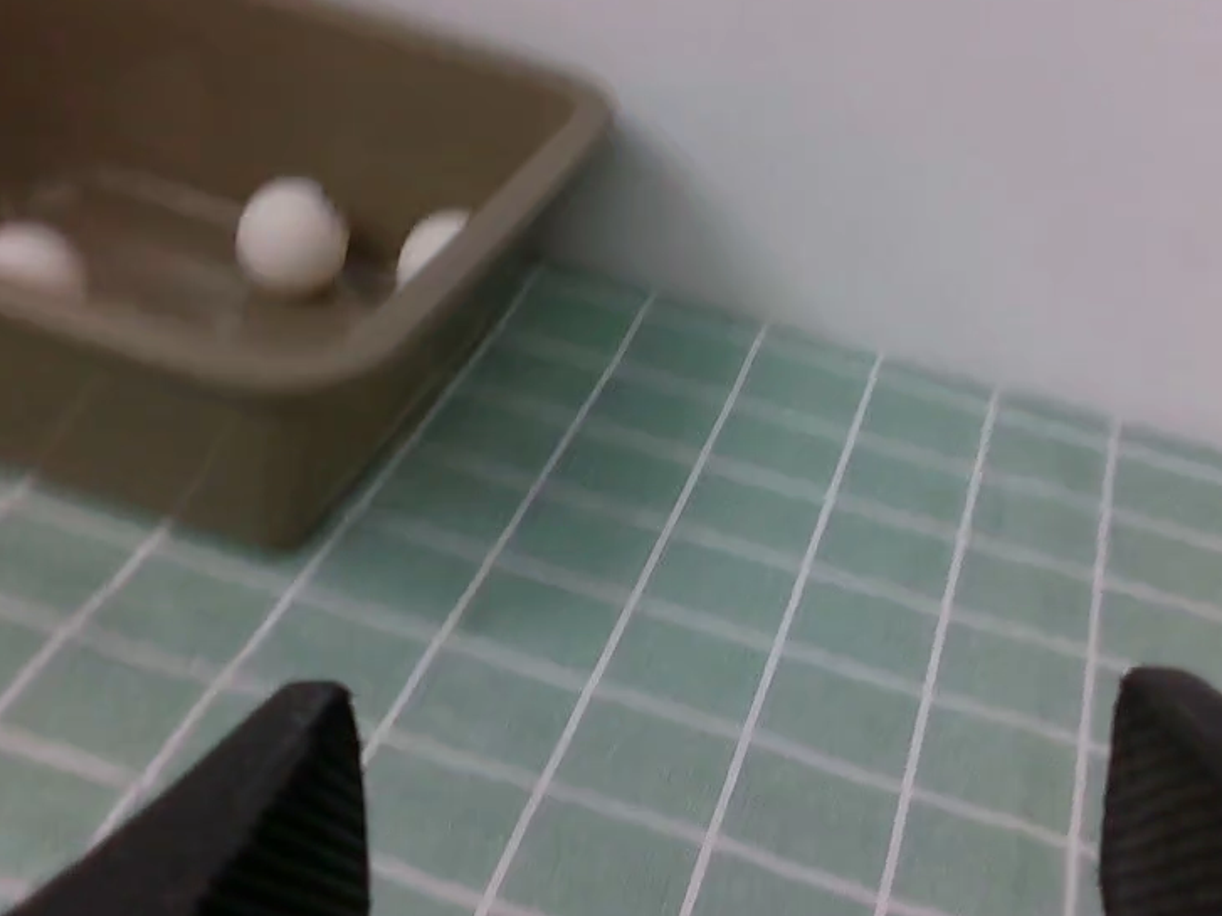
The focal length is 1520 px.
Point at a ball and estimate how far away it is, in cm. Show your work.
Location: (294, 236)
Edges: (291, 178), (291, 294)
Apparent size = 294 - 178 = 116 px
Physical size: about 4.1 cm
Distance from the camera = focal length * physical size / apparent size = 1520 * 4.1 / 116 = 53.7 cm
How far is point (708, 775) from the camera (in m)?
0.34
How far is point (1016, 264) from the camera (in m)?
0.52
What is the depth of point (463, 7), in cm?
53.7
